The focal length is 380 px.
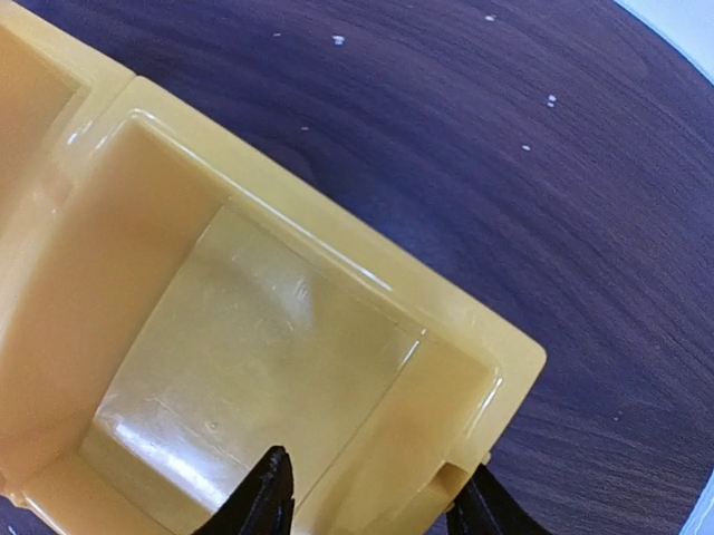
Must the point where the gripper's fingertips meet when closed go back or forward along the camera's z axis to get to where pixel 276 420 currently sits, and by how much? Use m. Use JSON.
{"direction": "forward", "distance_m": 0.046}

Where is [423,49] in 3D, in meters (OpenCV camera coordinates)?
(0.030, -0.108, 0.167)

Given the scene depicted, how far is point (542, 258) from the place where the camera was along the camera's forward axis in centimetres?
15.5

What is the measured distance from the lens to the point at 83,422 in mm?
127

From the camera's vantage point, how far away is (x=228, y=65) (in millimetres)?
163

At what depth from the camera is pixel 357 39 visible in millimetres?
167

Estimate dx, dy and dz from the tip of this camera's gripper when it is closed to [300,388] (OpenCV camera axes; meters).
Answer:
(-0.026, -0.007, 0.048)

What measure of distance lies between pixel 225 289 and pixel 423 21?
0.540ft

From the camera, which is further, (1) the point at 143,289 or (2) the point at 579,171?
(2) the point at 579,171

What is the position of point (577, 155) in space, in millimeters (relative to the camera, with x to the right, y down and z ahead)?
(107, -55, 162)

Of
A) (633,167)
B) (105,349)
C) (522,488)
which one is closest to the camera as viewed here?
(105,349)

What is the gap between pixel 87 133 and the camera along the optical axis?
71 mm

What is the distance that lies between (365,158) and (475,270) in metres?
0.07

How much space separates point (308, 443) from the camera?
138 mm

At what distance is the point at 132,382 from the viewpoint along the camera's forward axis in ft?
0.45

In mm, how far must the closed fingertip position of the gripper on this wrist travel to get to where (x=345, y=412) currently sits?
49

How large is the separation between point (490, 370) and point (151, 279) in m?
0.12

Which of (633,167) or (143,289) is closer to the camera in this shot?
(143,289)

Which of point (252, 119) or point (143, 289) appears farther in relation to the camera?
point (252, 119)

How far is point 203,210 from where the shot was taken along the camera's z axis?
0.447 feet

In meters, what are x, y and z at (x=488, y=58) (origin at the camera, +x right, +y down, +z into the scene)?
(0.064, -0.106, 0.167)

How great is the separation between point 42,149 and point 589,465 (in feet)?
0.79

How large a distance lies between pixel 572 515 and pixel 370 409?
123 mm

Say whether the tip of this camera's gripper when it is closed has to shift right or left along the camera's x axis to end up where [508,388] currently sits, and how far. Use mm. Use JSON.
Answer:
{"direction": "right", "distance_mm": 28}

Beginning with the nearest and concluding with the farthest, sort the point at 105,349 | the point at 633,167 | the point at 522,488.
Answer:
the point at 105,349 < the point at 522,488 < the point at 633,167

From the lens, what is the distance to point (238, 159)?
0.241 ft

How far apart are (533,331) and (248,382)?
4.76 inches
